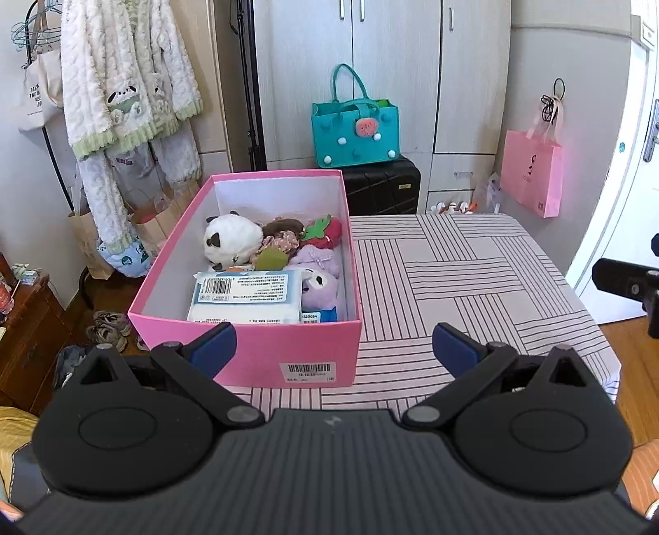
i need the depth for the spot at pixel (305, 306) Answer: 35.3 cm
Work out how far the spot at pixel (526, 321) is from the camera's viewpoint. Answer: 34.8 cm
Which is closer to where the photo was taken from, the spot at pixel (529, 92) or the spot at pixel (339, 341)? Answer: The spot at pixel (339, 341)
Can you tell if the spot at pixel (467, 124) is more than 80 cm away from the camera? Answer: Yes
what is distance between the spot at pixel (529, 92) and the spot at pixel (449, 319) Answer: 114.3 cm
